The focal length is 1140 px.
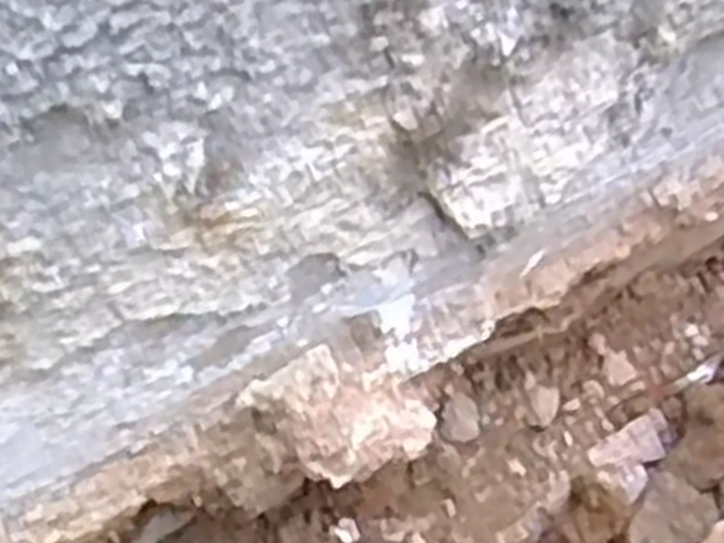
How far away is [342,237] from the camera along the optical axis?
0.502m

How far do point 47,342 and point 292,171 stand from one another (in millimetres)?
111

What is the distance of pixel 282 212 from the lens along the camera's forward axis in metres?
0.467

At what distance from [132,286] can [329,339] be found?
12.5 cm

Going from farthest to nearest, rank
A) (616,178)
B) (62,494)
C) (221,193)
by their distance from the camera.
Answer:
(616,178)
(62,494)
(221,193)

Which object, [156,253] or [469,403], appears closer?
[156,253]

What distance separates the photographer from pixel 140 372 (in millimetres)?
483

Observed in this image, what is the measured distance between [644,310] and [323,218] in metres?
0.388

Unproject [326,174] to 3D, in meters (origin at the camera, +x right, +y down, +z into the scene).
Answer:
(-0.014, -0.040, 0.471)

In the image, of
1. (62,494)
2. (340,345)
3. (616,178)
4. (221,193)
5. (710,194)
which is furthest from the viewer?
(710,194)

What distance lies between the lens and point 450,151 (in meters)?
0.497

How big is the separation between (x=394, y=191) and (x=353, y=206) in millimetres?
20

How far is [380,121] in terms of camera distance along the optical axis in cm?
46.9

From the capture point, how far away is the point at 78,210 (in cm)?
41.1

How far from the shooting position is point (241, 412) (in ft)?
1.755

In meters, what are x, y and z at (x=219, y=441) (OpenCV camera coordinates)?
(-0.063, 0.077, 0.531)

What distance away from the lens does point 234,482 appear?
53.2 centimetres

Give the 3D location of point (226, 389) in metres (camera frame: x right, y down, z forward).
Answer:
(-0.059, 0.052, 0.523)

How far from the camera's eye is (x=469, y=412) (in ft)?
2.289

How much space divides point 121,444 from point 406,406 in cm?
14.3

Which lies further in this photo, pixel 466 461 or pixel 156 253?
pixel 466 461

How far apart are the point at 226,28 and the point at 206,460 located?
8.44 inches

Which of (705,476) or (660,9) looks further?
(705,476)
